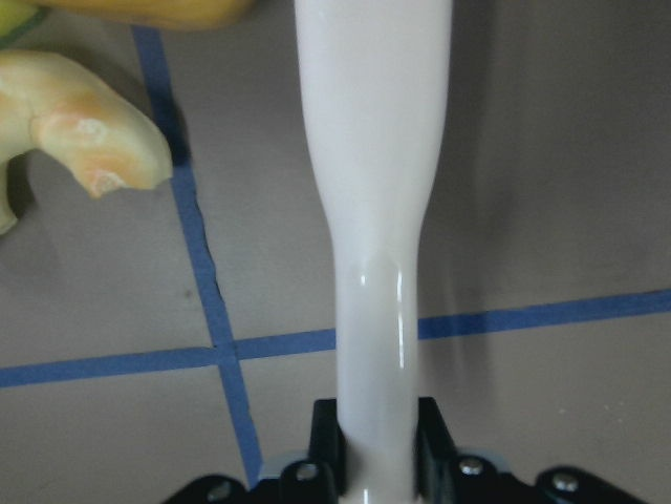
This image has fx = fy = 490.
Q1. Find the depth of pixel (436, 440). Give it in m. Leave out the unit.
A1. 0.130

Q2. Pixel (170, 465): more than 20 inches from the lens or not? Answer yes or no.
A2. No

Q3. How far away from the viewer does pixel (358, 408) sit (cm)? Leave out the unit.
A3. 13.1

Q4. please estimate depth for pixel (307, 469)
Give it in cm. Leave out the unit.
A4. 11.2

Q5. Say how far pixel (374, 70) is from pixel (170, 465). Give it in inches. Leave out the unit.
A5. 8.2

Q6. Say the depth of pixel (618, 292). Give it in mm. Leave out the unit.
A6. 193

